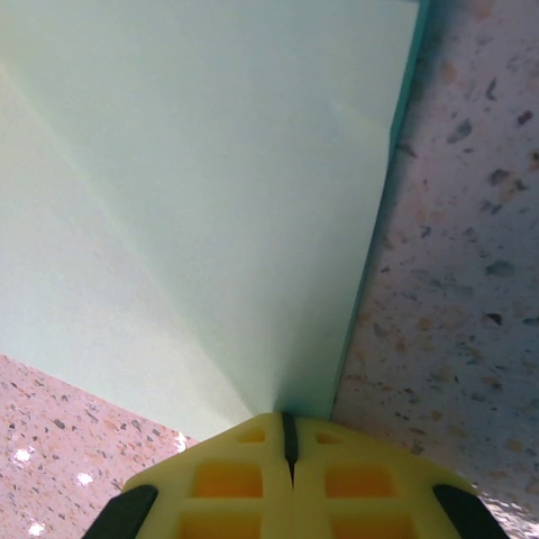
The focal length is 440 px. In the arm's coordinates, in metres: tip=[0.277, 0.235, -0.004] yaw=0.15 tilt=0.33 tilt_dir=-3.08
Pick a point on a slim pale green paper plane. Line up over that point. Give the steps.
Slim pale green paper plane: at (168, 163)
Spot straight below the gripper: (295, 437)
Error right in the image ≈ -0.022 m
Error up in the image ≈ 0.056 m
Image right, in the arm's axes = (cos(yaw), sin(yaw)) = (cos(0.15), sin(0.15)) = (0.989, 0.149)
Image up, in the arm's axes = (-sin(yaw), cos(yaw)) = (-0.149, 0.989)
Move = error right * image right + error up * image up = -0.022 * (0.989, 0.149) + 0.056 * (-0.149, 0.989) = (-0.030, 0.052) m
New position = tip + move = (0.277, 0.235) + (-0.030, 0.052) = (0.247, 0.287) m
Distance to move = sqrt((-0.030)^2 + 0.052^2) = 0.060 m
Lined up before moving (within 0.02 m)? 0.060 >= 0.02, so no
